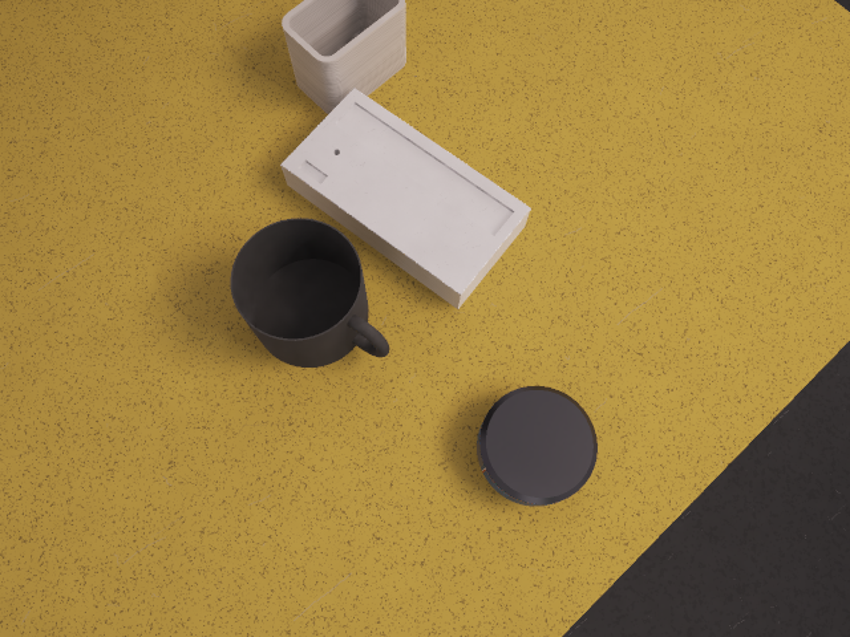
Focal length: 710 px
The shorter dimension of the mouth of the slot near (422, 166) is 2.7 cm.
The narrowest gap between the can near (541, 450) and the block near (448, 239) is 8.2 cm.
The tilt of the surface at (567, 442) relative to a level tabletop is 0°.
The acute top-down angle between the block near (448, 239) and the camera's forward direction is 55°.
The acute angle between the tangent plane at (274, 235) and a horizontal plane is 90°.
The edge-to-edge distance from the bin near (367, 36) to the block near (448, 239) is 0.5 cm.
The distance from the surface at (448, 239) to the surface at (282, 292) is 14.0 cm.
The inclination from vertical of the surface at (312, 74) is 0°.
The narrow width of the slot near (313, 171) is 0.9 cm.
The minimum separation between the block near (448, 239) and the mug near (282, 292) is 2.9 cm.
